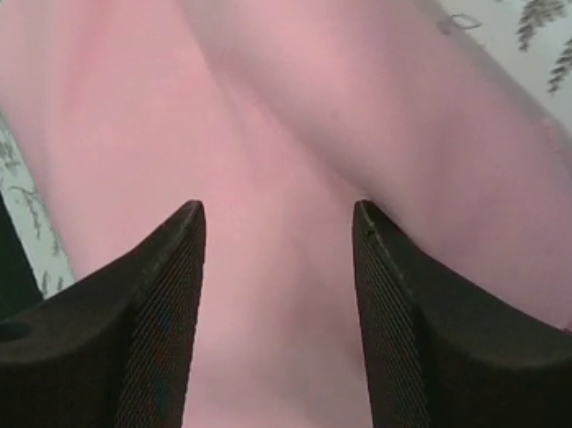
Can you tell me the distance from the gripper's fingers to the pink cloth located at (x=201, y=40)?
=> Looks like 80 millimeters.
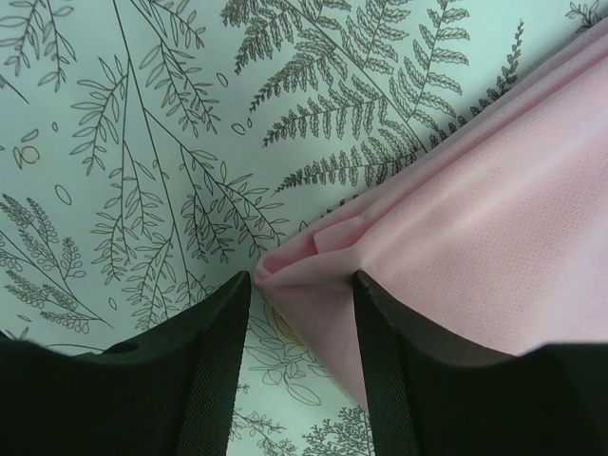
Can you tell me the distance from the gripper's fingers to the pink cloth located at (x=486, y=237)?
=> Looks like 74 millimeters.
